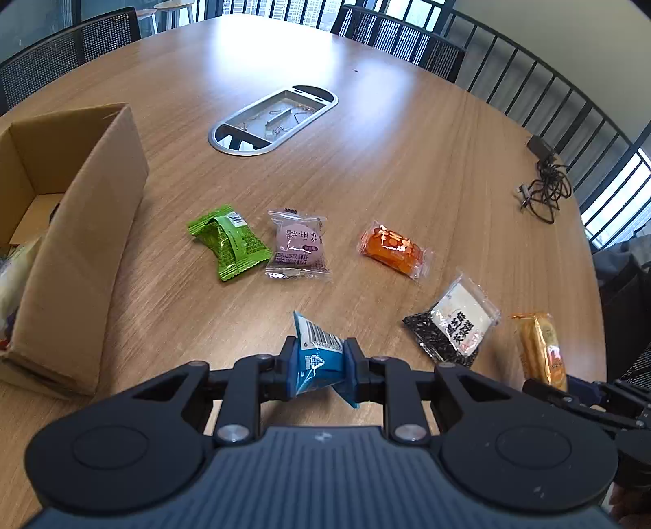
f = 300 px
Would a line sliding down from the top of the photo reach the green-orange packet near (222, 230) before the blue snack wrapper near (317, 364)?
yes
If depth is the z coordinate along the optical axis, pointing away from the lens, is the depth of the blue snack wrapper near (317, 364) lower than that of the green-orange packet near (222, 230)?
yes
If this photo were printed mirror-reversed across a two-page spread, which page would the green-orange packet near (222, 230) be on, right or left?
right
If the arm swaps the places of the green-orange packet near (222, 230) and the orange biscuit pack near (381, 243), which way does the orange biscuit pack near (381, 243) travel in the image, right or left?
left
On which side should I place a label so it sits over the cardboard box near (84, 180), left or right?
left
